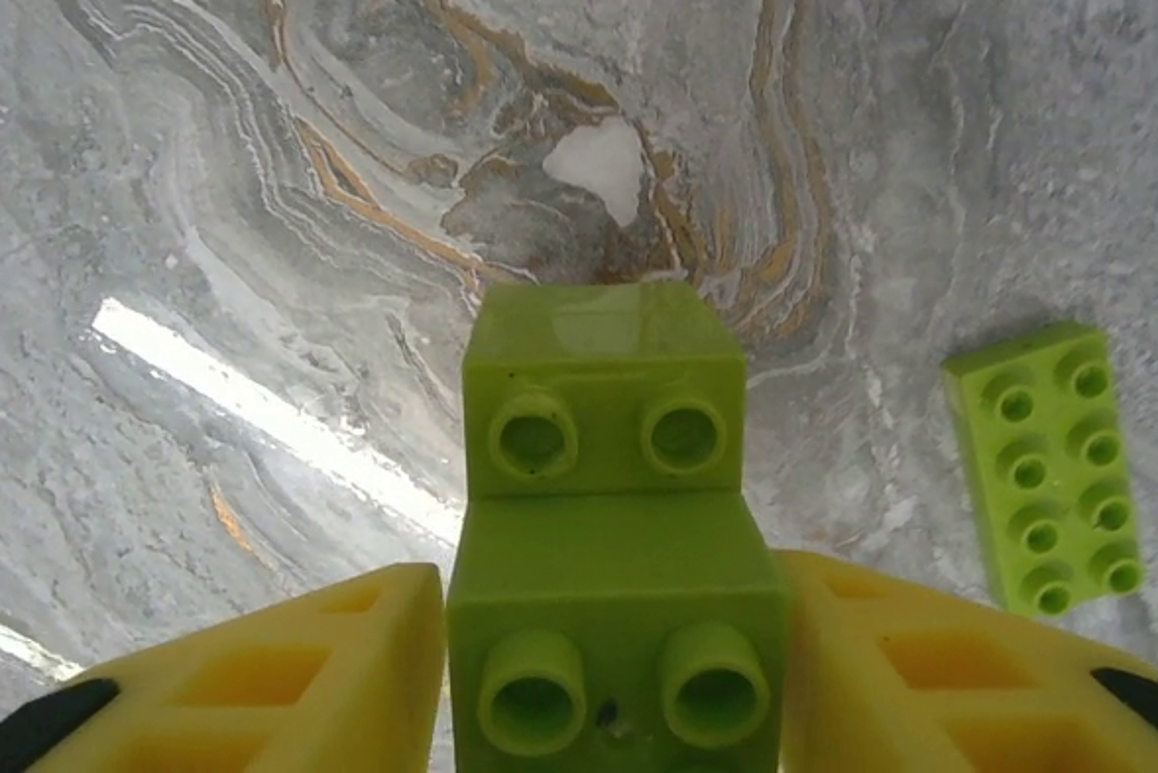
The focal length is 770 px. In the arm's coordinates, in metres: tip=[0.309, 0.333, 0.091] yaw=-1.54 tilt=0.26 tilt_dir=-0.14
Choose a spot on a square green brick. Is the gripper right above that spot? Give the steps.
Square green brick: at (618, 620)
Where the gripper would land: (601, 592)
Gap right in the picture: about 0.001 m
Gap up in the picture: about 0.007 m (measured in the arm's xy plane; from this camera angle, the point appears below the landing spot)
Picture right, in the arm's axes = (cos(yaw), sin(yaw)) = (cos(-1.54), sin(-1.54)) = (0.031, -1.000)
Picture up, in the arm's axes = (-sin(yaw), cos(yaw)) = (1.000, 0.031)
Move = gap right * picture right + gap up * picture up = 0.001 * (0.031, -1.000) + 0.007 * (1.000, 0.031) = (0.007, -0.001) m
Goal = tip + move = (0.309, 0.333) + (0.007, -0.001) = (0.316, 0.332) m
Distance to move = sqrt(0.007^2 + (-0.001)^2) = 0.007 m
Lined up (within 0.02 m)? 0.007 < 0.02, so yes
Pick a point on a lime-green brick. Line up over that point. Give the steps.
Lime-green brick: at (1033, 404)
Where the gripper would land: (601, 592)
Gap right in the picture: about 0.093 m
Gap up in the picture: about 0.000 m
Picture right, in the arm's axes = (cos(yaw), sin(yaw)) = (cos(-1.54), sin(-1.54)) = (0.031, -1.000)
Picture up, in the arm's axes = (-sin(yaw), cos(yaw)) = (1.000, 0.031)
Move = gap right * picture right + gap up * picture up = 0.093 * (0.031, -1.000) + 0.000 * (1.000, 0.031) = (0.003, -0.093) m
Goal = tip + move = (0.309, 0.333) + (0.003, -0.093) = (0.312, 0.240) m
Distance to move = sqrt(0.003^2 + (-0.093)^2) = 0.093 m
Lined up already (within 0.02 m)? 0.093 >= 0.02, so no
